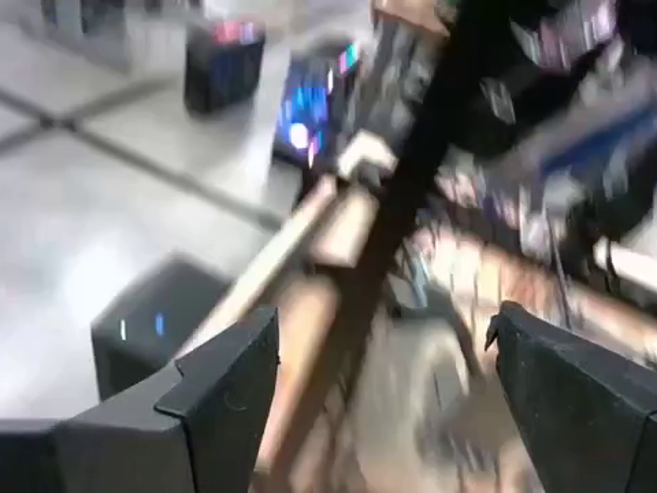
Between the surface at x=74, y=121 and the surface at x=518, y=234, which is at greater depth? -> the surface at x=74, y=121
the camera and the surface at x=203, y=65 less than 100 cm apart? -> nope
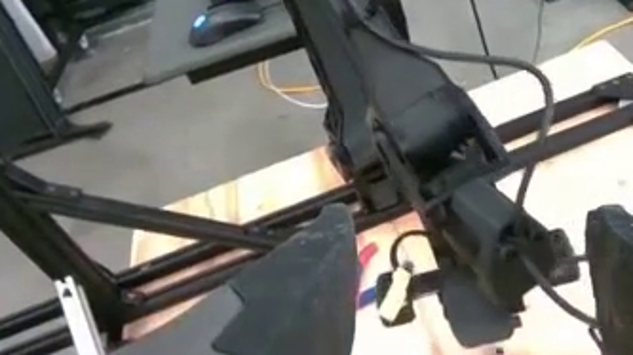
Between the surface at x=303, y=131 and the surface at x=126, y=78, which is at greater depth? -> the surface at x=126, y=78
the camera and the surface at x=160, y=274 less than 100 cm apart? -> yep
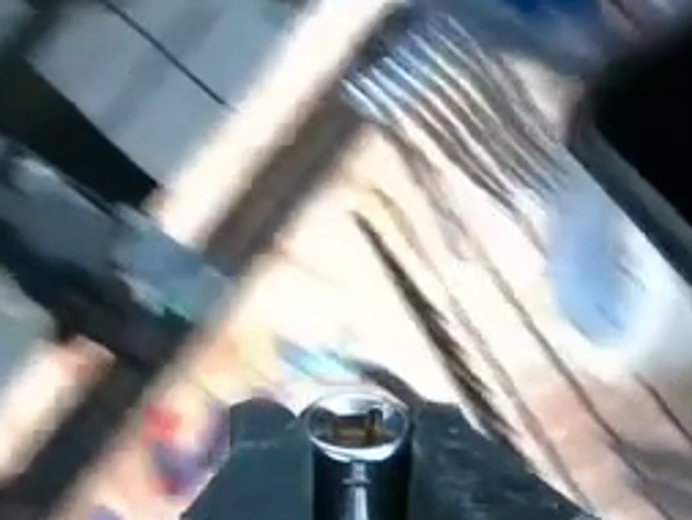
Between the surface at x=381, y=428 and the surface at x=86, y=340, which is at greater depth? -> the surface at x=86, y=340
the camera and the surface at x=562, y=203 less than 80 cm apart? -> yep
